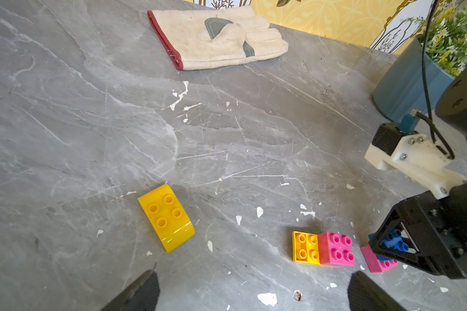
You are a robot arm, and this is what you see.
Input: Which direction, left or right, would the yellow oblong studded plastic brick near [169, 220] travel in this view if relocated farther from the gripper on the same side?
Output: Left.
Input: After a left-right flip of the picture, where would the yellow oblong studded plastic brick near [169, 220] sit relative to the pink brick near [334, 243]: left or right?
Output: Right.
